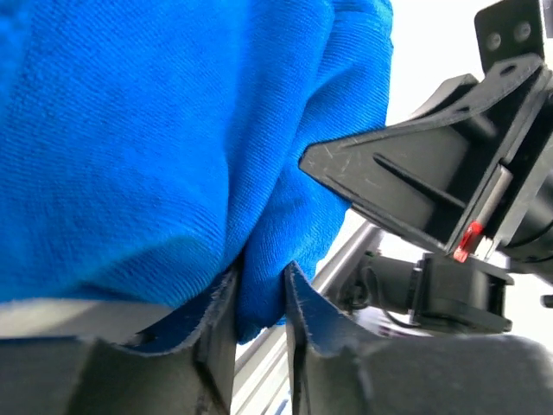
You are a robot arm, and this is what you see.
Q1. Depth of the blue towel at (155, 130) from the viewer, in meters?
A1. 0.104 meters

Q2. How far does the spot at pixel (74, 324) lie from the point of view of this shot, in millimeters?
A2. 102 millimeters

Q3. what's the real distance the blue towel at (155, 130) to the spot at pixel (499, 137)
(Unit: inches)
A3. 5.4 inches

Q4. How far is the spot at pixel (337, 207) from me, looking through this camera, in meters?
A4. 0.147 meters

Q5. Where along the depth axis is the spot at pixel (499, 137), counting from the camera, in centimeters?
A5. 14.2 centimeters

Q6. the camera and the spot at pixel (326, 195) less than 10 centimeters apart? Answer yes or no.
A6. no

